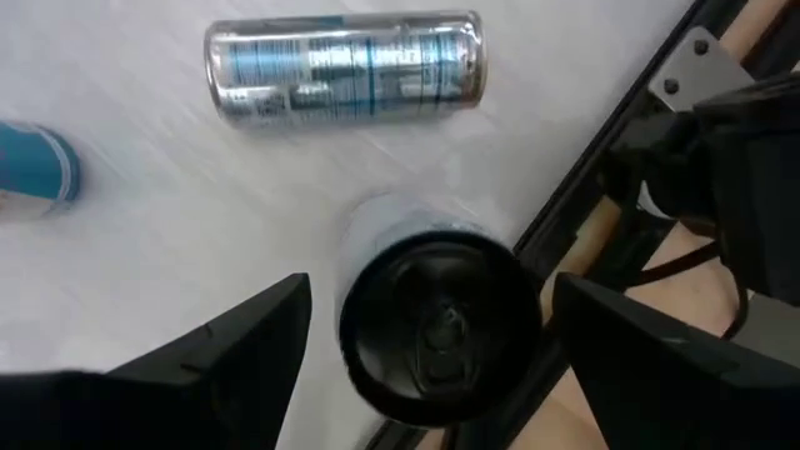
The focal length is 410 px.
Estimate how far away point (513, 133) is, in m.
0.26
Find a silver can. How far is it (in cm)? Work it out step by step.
Pixel: (365, 66)
Edges: (207, 75), (485, 60)
Apparent span = sqrt((485 - 207)^2 + (75 - 60)^2) = 278 px
Physical span: about 13.8 cm
Distance = focal length * physical span / apparent span = 410 * 13.8 / 278 = 20.4 cm
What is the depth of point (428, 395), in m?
0.10
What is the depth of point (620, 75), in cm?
26.8
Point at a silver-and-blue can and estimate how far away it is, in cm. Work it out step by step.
Pixel: (40, 166)
Edges: (39, 216), (40, 126)
Apparent span = sqrt((40 - 39)^2 + (216 - 126)^2) = 90 px
Physical span: about 4.7 cm
Distance = focal length * physical span / apparent span = 410 * 4.7 / 90 = 21.4 cm
